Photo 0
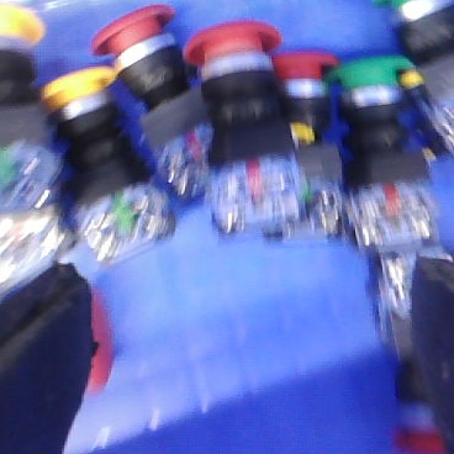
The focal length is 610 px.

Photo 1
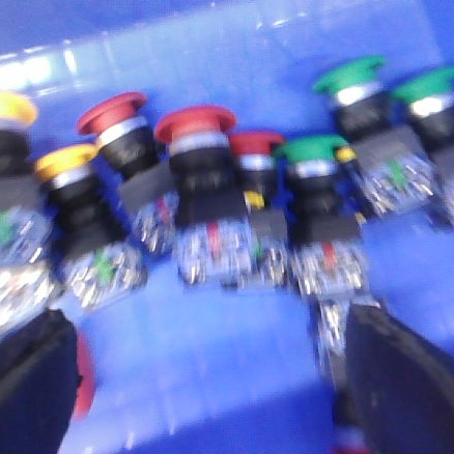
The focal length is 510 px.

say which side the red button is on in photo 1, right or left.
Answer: left
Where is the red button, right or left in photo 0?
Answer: left
